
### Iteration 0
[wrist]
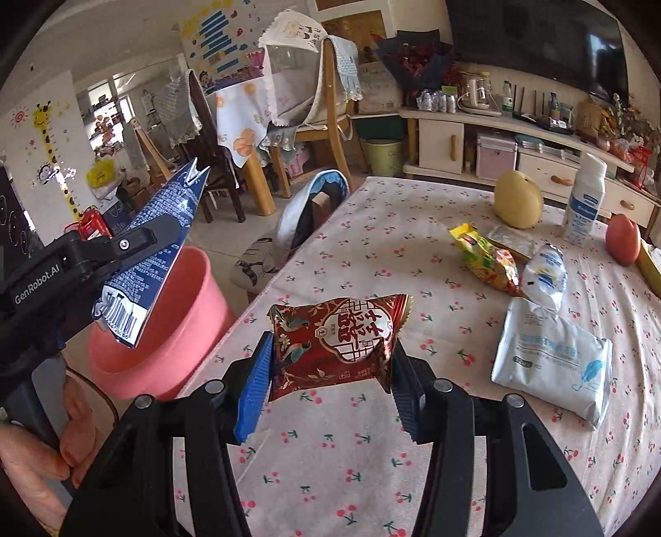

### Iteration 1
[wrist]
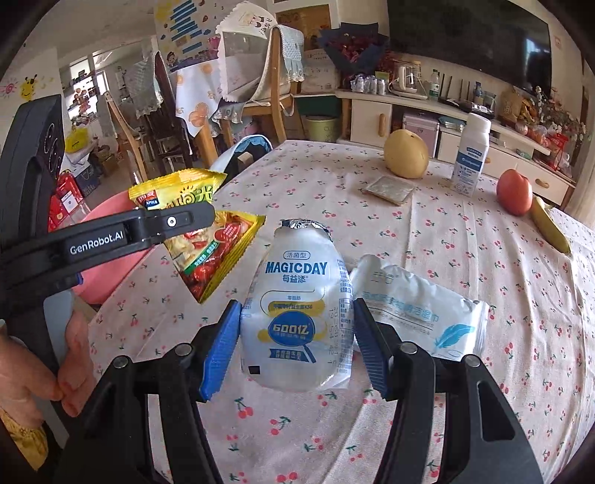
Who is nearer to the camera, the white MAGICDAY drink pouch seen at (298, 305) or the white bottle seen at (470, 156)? The white MAGICDAY drink pouch.
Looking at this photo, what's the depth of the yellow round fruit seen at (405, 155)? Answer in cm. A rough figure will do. Approx. 31 cm.
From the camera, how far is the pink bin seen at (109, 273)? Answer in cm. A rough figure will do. Approx. 22 cm.
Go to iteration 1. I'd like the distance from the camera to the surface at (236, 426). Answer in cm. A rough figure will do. Approx. 13 cm.
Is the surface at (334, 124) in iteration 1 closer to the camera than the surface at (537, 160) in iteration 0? No.
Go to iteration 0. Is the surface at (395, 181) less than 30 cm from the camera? No.
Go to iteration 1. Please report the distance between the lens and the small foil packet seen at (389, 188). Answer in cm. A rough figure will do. Approx. 31 cm.
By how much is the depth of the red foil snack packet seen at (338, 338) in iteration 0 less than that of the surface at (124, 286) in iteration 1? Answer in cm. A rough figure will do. 13 cm.
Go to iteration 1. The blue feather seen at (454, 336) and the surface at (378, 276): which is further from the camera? The surface at (378, 276).
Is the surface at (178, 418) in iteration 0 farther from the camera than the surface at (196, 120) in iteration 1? No.
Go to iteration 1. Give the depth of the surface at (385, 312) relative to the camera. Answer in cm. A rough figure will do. Approx. 17 cm.
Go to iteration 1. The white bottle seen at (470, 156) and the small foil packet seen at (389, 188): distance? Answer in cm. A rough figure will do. Approx. 15 cm.
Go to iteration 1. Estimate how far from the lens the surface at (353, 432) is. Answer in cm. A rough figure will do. Approx. 12 cm.
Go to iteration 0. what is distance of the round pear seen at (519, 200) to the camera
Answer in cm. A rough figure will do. Approx. 26 cm.
